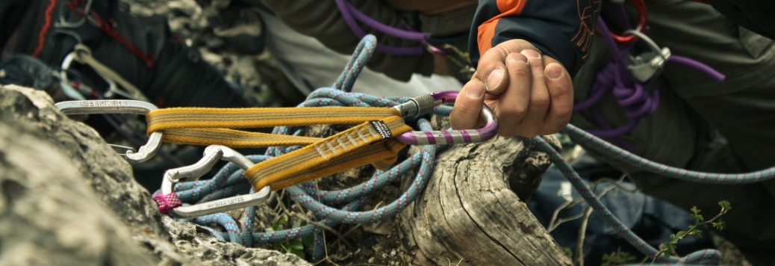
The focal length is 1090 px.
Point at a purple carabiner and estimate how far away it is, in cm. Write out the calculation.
Position in the image: (444, 135)
Opposite edges: (393, 107), (496, 130)
Apparent span = sqrt((496 - 393)^2 + (130 - 107)^2) = 106 px
Actual span: about 8.8 cm
Depth = focal length * actual span / apparent span = 1090 * 8.8 / 106 = 90.5 cm
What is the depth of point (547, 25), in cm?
95.0
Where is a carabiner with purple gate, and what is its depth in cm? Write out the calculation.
Position in the image: (198, 171)
Opposite edges: (154, 196), (269, 187)
Apparent span = sqrt((269 - 154)^2 + (196 - 187)^2) = 115 px
Actual span: about 9.2 cm
Depth = focal length * actual span / apparent span = 1090 * 9.2 / 115 = 87.2 cm
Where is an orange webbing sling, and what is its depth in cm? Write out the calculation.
Position in the image: (297, 161)
Opposite edges: (148, 130), (404, 144)
Apparent span = sqrt((404 - 148)^2 + (144 - 130)^2) = 256 px
Actual span: about 20.9 cm
Depth = focal length * actual span / apparent span = 1090 * 20.9 / 256 = 89.0 cm
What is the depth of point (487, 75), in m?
0.867
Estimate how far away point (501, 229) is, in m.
0.937
